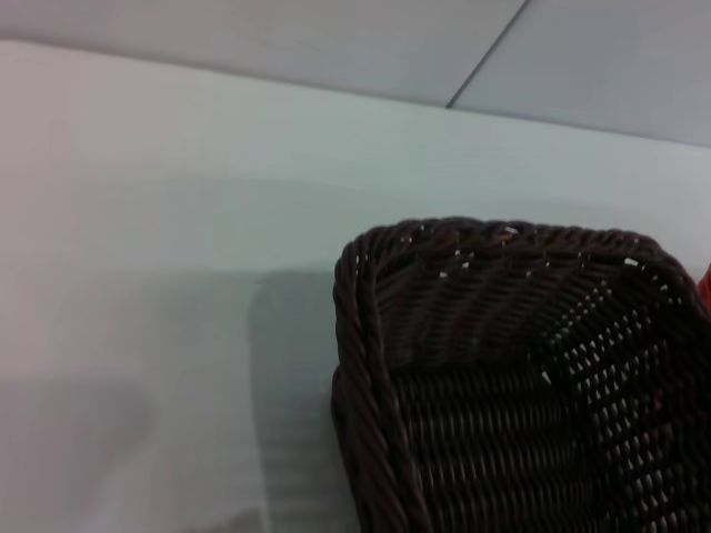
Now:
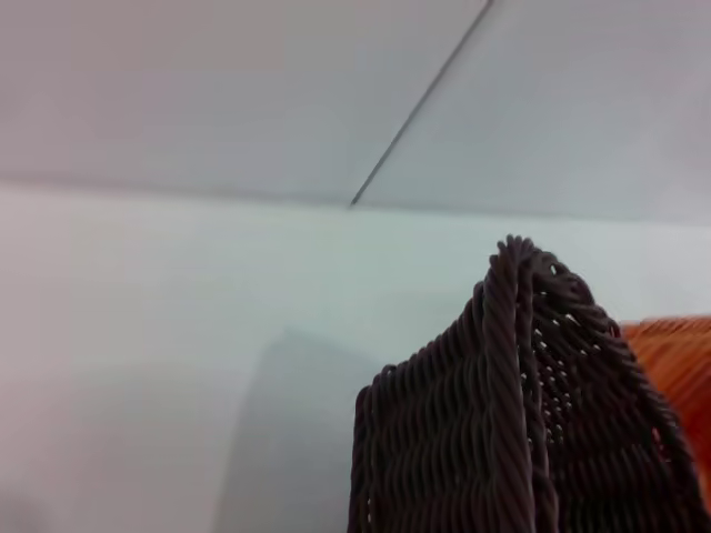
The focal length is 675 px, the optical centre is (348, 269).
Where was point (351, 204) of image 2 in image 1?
[446, 108]
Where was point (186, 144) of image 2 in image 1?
[284, 21]
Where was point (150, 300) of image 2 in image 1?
[240, 175]
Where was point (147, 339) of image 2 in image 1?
[235, 211]
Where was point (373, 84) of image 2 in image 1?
out of view
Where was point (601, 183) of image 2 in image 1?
out of view
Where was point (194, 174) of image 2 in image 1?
[290, 56]
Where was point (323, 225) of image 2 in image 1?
[416, 123]
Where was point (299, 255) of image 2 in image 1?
[389, 149]
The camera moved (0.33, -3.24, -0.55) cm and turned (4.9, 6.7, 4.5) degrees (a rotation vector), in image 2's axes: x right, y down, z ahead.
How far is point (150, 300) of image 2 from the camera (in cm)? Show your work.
Match in image 1: (240, 175)
Lens distortion: small
Without the rotation = (240, 175) rotated by (-4.9, -6.7, -4.5) degrees = (153, 244)
Parallax in y = 244 − 300 = -56 px
Pixels from centre = 244 − 269 = -25 px
Depth = (focal length × move down − pixels from centre × move ahead) ÷ parallax = (675 × (-3.24) − (-25) × (-0.55)) ÷ (-56) = (-2187 − 13.75) ÷ (-56) = -2200.75 ÷ (-56) = 39.3 cm
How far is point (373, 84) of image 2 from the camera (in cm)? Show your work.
Match in image 1: out of view, so can't triangulate
Estimated depth ≈ 43.9 cm
